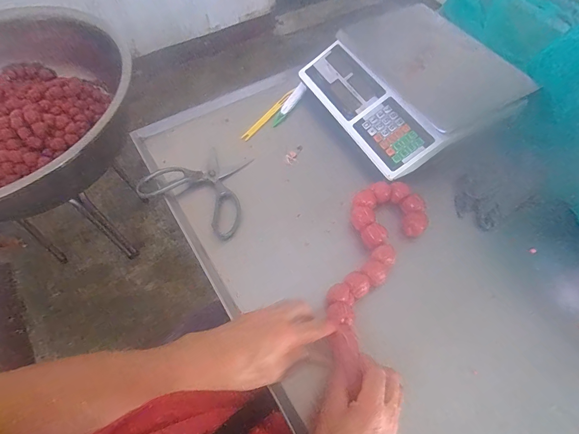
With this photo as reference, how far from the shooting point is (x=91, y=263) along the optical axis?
127.5 centimetres

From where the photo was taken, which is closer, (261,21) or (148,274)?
(148,274)

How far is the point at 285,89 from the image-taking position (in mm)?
686

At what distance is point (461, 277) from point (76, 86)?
3.706 ft

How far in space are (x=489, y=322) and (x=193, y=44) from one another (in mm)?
2003

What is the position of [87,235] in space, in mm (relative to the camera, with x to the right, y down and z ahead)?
(-797, 72, 1283)

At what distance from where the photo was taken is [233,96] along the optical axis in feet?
2.21

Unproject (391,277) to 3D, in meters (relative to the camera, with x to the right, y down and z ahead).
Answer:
(0.182, 0.107, 0.583)

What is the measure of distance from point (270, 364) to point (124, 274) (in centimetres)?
113.0

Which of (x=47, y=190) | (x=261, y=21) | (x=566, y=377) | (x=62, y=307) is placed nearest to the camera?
(x=566, y=377)

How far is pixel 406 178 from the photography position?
609 mm

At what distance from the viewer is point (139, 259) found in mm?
1287

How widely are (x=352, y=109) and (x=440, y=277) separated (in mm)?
343

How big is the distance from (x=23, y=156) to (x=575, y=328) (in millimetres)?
1216

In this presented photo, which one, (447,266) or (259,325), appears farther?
(447,266)

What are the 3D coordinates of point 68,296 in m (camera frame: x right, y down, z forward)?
(-0.836, 0.301, 1.235)

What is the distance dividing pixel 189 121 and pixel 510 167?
0.60m

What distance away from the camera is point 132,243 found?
1.29m

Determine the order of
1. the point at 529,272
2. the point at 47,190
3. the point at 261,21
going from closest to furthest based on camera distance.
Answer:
the point at 529,272 → the point at 47,190 → the point at 261,21

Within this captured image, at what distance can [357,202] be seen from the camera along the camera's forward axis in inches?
21.32

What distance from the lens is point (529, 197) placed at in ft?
1.77

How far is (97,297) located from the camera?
1.24m

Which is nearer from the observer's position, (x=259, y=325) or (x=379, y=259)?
(x=259, y=325)
